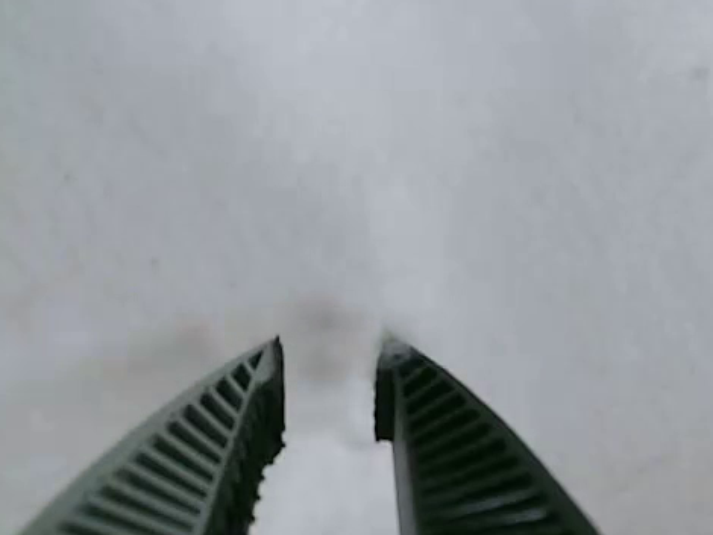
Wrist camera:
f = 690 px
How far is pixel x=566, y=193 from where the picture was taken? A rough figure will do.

14 centimetres

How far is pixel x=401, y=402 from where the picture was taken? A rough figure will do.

11 centimetres

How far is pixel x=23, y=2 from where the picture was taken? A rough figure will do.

12 centimetres

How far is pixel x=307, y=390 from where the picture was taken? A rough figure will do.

14 centimetres

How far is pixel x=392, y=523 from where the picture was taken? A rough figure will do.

15 centimetres

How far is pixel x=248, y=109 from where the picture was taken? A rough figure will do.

13 centimetres

